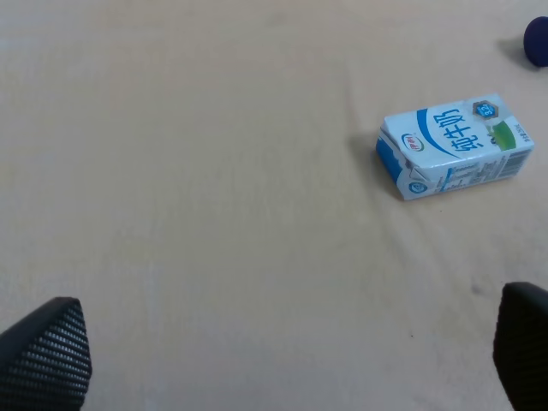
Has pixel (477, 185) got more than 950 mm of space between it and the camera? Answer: No
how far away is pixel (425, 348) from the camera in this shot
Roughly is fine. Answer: In this image, the depth of pixel (425, 348) is roughly 372 mm.
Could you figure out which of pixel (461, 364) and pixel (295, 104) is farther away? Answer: As for pixel (461, 364) and pixel (295, 104), the farther away is pixel (295, 104).
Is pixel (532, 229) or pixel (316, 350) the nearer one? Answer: Between pixel (532, 229) and pixel (316, 350), the lens is nearest to pixel (316, 350).
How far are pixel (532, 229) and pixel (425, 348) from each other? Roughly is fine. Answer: Going straight from pixel (532, 229) to pixel (425, 348) covers 144 mm.
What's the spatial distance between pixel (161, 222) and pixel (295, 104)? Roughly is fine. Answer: Pixel (295, 104) lies at a distance from pixel (161, 222) of about 178 mm.
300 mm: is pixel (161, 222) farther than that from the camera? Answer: Yes
